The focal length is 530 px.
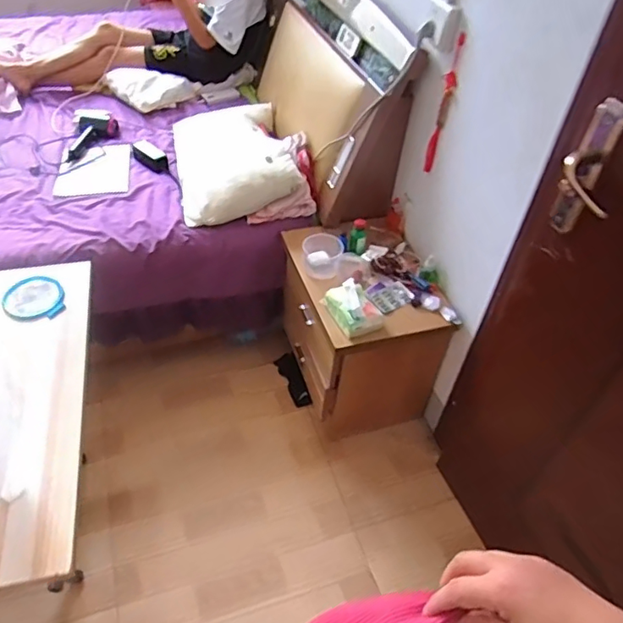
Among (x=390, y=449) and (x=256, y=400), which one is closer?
(x=390, y=449)

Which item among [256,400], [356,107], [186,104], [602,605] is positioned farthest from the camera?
[186,104]

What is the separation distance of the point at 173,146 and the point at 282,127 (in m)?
0.39

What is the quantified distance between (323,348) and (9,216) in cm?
90.8

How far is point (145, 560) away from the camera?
4.283 feet

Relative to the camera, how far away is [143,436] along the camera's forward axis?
155.5 centimetres

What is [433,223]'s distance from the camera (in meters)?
1.35

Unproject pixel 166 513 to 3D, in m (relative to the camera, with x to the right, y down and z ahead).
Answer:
(-0.387, 0.538, 1.421)

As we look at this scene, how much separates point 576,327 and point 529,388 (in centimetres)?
23.7

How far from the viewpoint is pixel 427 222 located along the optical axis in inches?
53.78

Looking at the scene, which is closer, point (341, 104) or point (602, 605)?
point (602, 605)

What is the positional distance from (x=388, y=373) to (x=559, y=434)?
456mm

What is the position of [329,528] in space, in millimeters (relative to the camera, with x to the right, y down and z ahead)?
(45, 543, 1332)

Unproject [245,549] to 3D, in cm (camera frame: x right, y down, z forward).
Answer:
(-16.6, 59.5, 133.0)

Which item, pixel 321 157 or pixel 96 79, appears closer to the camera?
pixel 321 157

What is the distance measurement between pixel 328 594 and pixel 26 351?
82.7 centimetres

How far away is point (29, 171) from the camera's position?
1558 mm

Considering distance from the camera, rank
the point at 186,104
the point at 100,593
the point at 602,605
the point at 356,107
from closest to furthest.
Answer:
the point at 602,605, the point at 100,593, the point at 356,107, the point at 186,104

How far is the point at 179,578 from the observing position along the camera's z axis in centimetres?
127.5

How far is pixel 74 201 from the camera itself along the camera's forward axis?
1.49 meters

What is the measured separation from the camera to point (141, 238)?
141.3cm

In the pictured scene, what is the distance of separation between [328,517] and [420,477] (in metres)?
0.29

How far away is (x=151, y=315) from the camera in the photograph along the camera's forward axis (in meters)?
1.58
